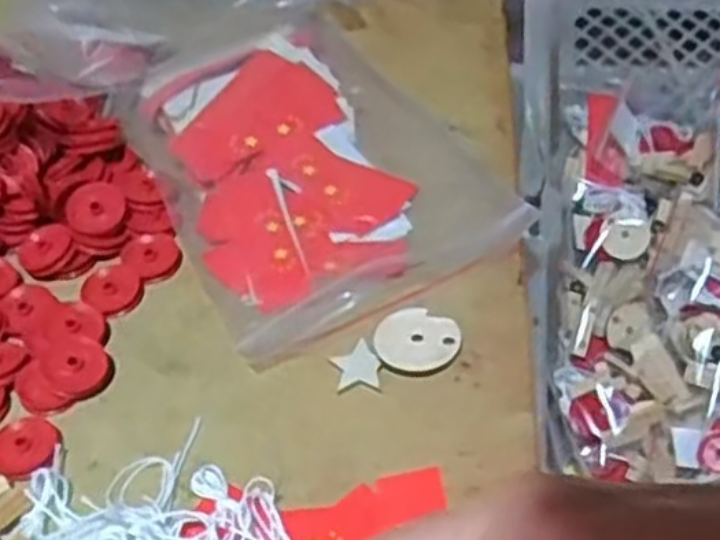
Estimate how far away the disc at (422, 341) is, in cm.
43.1
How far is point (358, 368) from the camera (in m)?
0.421
